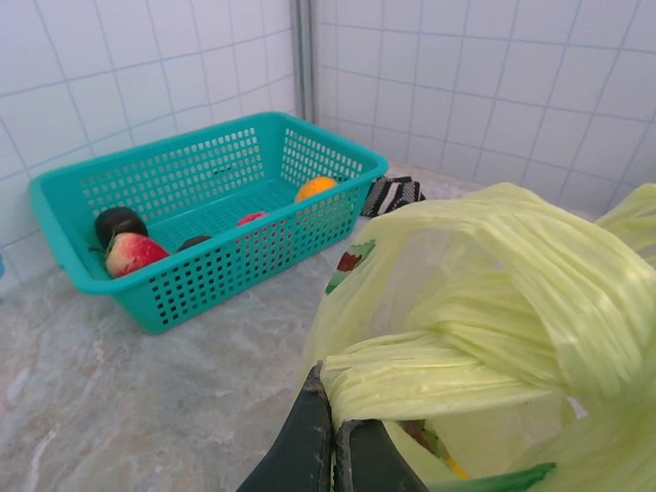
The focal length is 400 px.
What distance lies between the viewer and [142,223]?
1.641ft

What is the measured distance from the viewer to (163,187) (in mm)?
553

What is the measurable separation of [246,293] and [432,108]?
1.583 ft

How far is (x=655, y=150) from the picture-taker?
559 mm

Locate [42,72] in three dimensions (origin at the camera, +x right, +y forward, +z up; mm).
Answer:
(-319, 446, 197)

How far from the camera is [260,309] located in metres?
0.437

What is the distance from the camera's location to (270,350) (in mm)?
394

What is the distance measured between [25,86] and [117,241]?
19.7cm

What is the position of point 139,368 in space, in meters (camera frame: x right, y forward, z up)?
(-0.177, 0.378, -0.114)

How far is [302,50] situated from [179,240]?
459mm

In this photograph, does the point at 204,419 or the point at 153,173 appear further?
the point at 153,173

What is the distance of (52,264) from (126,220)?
0.136m

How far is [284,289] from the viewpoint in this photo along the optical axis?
1.513 ft

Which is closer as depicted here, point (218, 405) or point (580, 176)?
point (218, 405)

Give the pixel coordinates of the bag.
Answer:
[431, 374]

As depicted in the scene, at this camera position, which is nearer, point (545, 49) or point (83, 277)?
point (83, 277)

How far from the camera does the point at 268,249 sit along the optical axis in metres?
0.431

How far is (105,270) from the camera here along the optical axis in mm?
444
